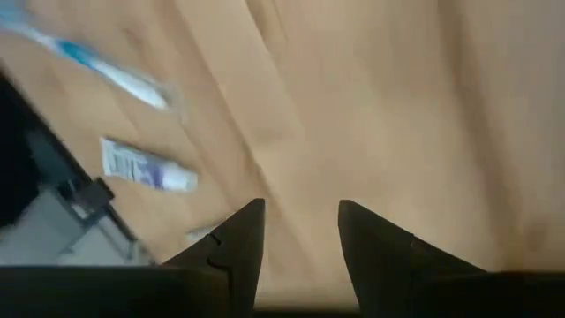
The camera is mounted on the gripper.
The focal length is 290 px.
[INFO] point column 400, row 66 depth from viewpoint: 14.6 centimeters
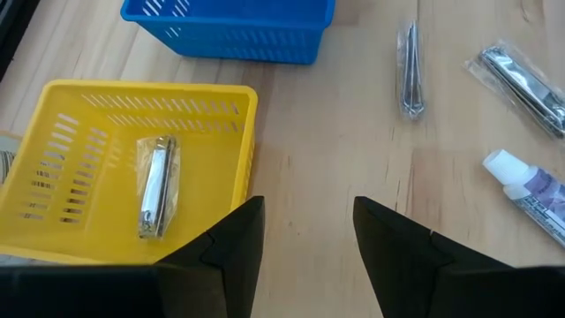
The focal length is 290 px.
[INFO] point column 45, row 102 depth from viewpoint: 19.1 centimeters
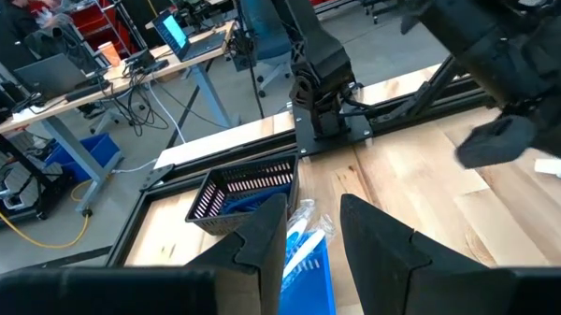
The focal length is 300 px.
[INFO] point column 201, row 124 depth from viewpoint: 285.6 centimeters
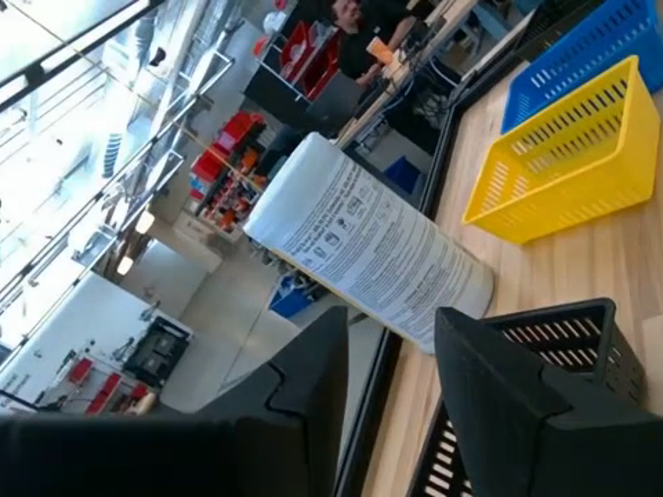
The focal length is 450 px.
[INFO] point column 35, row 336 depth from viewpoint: 426.3 centimeters
